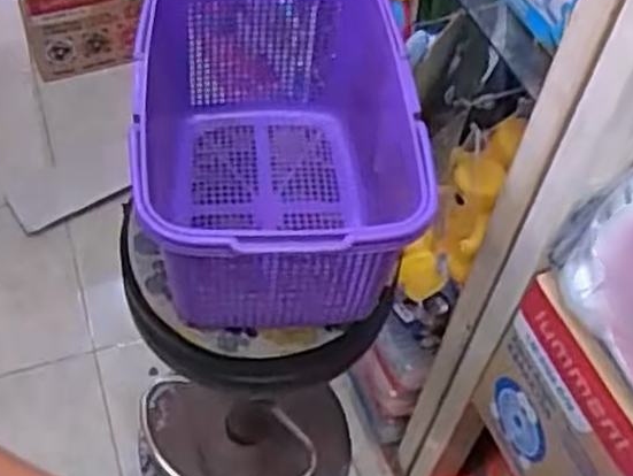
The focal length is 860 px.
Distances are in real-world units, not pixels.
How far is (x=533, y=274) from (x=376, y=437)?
0.679 meters

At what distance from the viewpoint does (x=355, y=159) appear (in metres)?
1.135

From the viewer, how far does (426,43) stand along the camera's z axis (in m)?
1.081

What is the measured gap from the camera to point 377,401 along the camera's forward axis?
4.734 ft

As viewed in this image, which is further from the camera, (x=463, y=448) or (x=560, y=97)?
(x=463, y=448)

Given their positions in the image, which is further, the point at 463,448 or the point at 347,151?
the point at 463,448

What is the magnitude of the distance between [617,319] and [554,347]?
0.122 meters

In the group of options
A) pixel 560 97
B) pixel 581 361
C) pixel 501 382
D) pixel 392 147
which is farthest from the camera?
pixel 392 147

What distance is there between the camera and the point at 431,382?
4.376 ft

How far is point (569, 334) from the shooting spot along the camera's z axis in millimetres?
877

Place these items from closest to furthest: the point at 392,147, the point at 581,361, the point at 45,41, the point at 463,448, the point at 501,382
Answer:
the point at 581,361, the point at 501,382, the point at 392,147, the point at 463,448, the point at 45,41

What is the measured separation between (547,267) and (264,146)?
15.69 inches

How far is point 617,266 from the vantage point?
2.545ft

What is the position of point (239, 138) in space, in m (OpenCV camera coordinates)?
(-0.101, -0.130, 1.118)

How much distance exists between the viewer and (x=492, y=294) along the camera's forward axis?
1072 mm

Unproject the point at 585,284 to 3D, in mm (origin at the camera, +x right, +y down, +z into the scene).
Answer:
(243, 40, 815)

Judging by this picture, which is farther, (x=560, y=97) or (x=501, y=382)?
(x=501, y=382)

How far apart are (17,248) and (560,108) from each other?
128.1 centimetres

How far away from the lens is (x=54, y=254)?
1.756 metres

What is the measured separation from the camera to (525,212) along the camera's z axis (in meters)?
0.914

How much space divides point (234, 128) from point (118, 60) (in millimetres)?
948

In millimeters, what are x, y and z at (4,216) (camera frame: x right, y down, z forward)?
(-653, -44, 1766)

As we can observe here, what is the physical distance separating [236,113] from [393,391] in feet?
1.738
